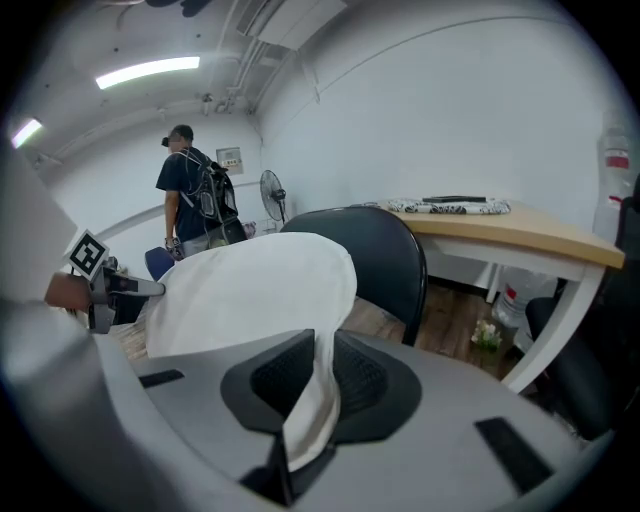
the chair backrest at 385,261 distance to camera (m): 0.24
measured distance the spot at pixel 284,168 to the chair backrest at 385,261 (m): 2.51
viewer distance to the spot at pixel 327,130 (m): 1.36
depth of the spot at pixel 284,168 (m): 2.18
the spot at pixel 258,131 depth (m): 2.35
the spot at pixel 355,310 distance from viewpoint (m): 1.09
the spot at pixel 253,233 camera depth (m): 1.77
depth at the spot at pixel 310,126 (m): 1.49
